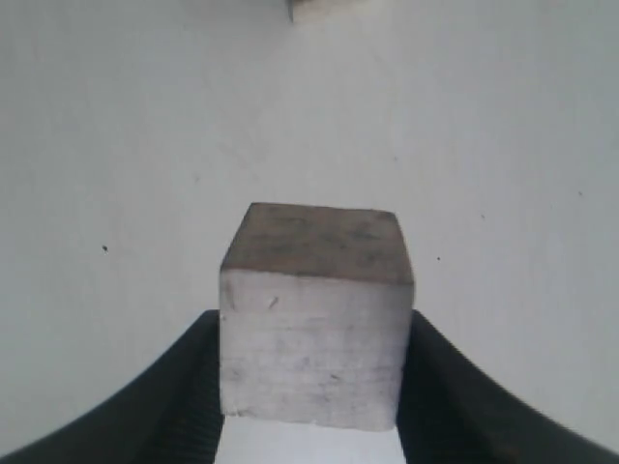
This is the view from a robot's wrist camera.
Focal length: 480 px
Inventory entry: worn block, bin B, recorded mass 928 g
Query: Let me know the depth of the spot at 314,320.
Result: 92 millimeters
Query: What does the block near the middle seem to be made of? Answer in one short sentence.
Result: It may be painted wood, but the photo is too blurry to be sure.
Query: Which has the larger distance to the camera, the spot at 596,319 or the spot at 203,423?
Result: the spot at 596,319
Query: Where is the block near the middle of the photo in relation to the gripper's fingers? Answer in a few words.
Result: Between the two fingers
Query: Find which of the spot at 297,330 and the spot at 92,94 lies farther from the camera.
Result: the spot at 92,94
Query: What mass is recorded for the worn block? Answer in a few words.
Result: 928 g
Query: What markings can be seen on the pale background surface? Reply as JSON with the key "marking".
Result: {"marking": "small scattered dark specks"}
